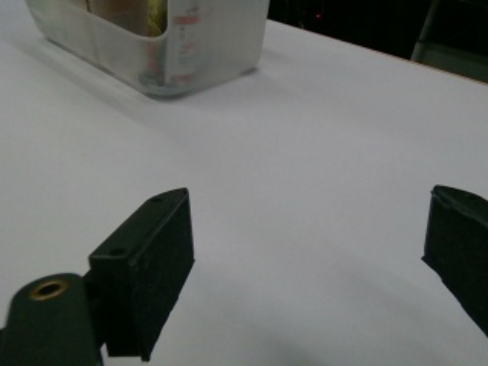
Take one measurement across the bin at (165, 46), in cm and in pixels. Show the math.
Physical span ≈ 18.9 cm
Edge pixels: (66, 48), (261, 48)
Span in pixels = 261 - 66 = 195 px
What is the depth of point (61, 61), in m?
0.312
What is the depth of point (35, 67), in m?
0.297
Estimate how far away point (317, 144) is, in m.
0.250
